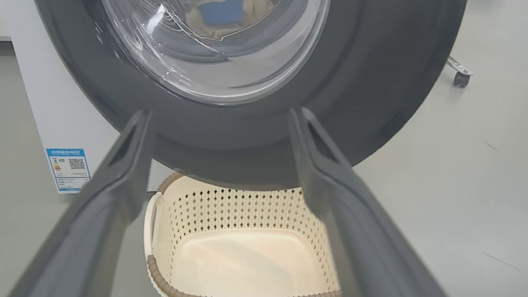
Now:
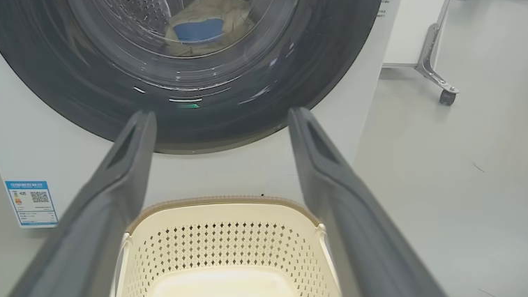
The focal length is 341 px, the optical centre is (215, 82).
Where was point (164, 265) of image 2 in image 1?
[191, 226]
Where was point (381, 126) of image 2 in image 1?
hidden
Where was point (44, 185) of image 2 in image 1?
[81, 152]
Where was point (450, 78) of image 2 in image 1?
[465, 61]
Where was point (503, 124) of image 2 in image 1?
[517, 106]
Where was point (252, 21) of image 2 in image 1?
[272, 1]
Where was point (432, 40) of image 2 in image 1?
hidden
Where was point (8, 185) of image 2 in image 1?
[49, 152]
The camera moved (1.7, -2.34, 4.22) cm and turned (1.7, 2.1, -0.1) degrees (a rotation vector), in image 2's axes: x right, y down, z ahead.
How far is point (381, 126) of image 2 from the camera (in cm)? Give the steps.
In image 1: hidden, so can't triangulate
Estimated depth ≈ 99.5 cm
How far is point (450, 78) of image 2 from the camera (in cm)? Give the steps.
In image 1: (465, 61)
Lens distortion: small
With the camera's turn undone = (465, 61) rotated by (-1.7, -2.1, 0.1) degrees = (446, 72)
Parallax in y = 72 - 78 = -6 px, too small to triangulate
Estimated depth ≈ 132.2 cm
